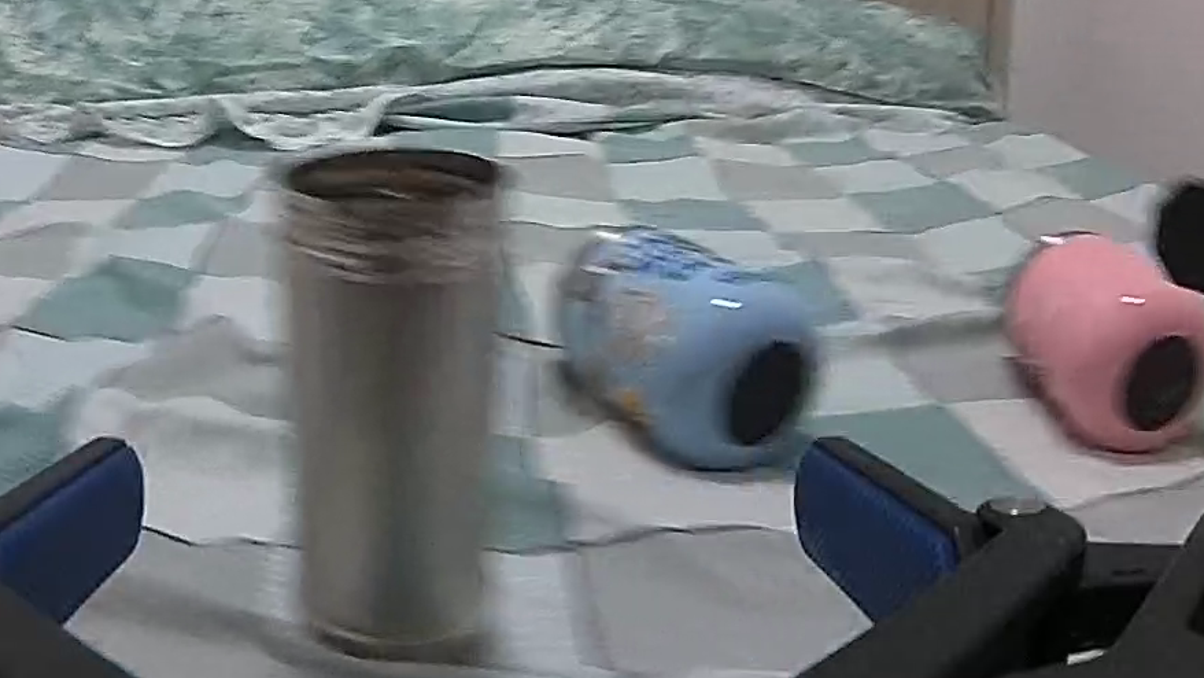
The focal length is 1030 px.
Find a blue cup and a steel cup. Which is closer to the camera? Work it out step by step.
Blue cup: pixel (690, 350), depth ~ 38.3 cm
Steel cup: pixel (391, 405), depth ~ 25.7 cm
Compare the depths: 25.7 < 38.3
Closer: steel cup
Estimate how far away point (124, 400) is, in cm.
41.9
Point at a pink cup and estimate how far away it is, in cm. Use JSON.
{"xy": [1111, 343], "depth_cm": 37.3}
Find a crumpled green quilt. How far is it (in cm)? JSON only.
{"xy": [340, 34], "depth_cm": 113.8}
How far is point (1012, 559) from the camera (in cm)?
8.2
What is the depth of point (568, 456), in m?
0.409
